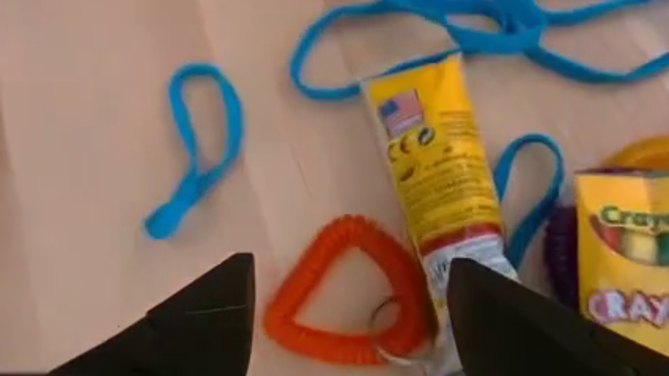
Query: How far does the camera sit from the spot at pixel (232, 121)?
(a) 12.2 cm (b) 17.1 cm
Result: (b)
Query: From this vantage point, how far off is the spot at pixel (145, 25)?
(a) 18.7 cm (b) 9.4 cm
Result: (a)
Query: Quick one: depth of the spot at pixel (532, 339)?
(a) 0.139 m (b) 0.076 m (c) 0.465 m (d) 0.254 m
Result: (b)
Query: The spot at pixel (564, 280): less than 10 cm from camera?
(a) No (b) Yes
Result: (a)
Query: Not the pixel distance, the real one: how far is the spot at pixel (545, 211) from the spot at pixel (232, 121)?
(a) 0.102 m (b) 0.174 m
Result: (a)
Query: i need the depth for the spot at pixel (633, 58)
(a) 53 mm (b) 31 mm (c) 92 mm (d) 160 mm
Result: (d)
